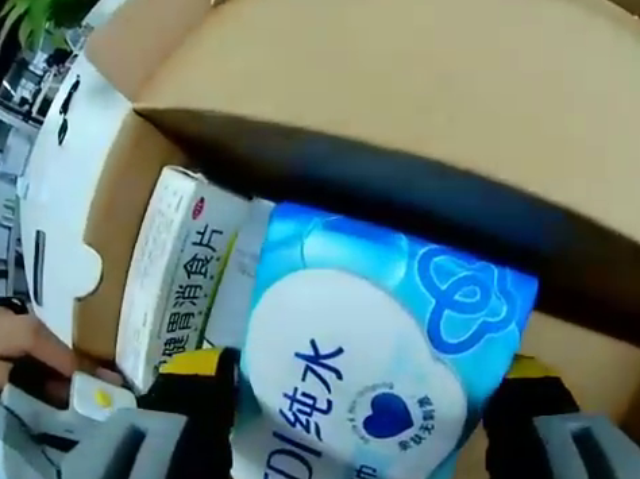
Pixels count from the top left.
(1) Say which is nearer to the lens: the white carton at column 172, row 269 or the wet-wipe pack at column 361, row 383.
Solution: The wet-wipe pack.
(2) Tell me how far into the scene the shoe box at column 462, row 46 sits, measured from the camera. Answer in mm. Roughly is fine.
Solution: 54 mm.
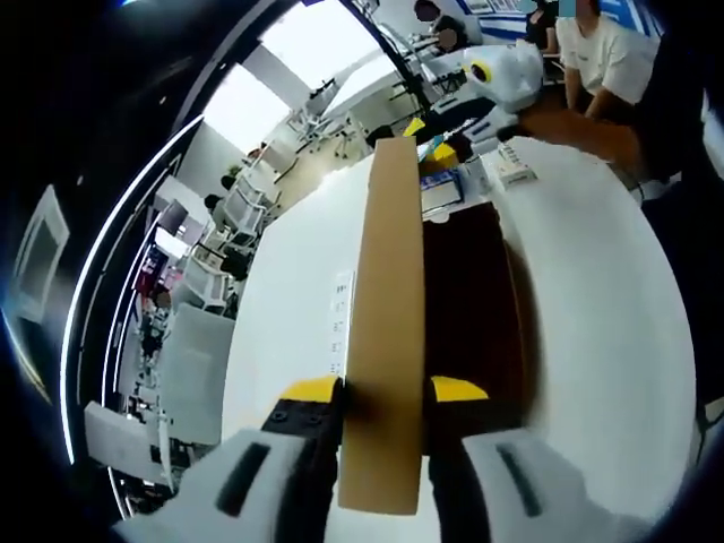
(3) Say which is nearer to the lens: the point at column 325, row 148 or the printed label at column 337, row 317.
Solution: The printed label at column 337, row 317.
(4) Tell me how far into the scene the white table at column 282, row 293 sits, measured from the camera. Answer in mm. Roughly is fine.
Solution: 655 mm.
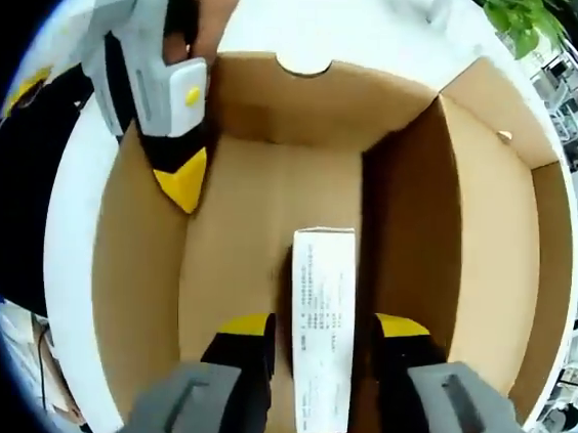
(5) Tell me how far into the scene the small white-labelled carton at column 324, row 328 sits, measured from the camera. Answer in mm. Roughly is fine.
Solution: 84 mm.
